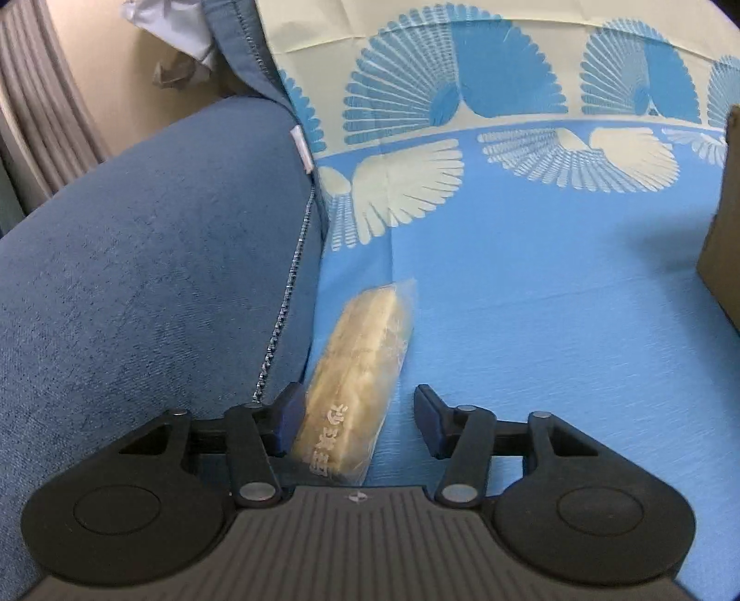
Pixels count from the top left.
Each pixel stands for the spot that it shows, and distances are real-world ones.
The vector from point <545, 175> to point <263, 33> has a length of 35 centimeters.
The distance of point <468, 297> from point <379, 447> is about 11 centimeters.
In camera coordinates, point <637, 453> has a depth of 11 centimeters.
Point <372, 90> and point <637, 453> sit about 40 centimeters from each other.
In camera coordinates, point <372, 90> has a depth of 33 centimeters.
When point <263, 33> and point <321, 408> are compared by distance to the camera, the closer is point <321, 408>.
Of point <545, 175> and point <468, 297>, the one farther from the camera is point <545, 175>.
